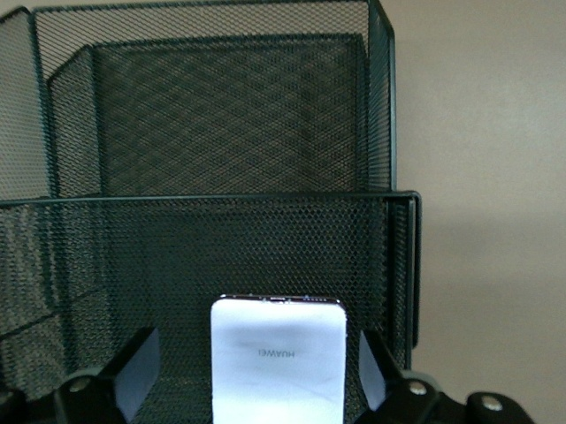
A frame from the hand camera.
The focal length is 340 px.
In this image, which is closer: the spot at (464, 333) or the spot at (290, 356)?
spot at (290, 356)

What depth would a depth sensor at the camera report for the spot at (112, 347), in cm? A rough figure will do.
33

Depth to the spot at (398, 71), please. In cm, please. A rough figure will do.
30

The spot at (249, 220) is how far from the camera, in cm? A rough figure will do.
32

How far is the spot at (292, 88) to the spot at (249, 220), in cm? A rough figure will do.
13

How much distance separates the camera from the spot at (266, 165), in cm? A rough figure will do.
31

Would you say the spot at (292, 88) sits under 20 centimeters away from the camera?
no

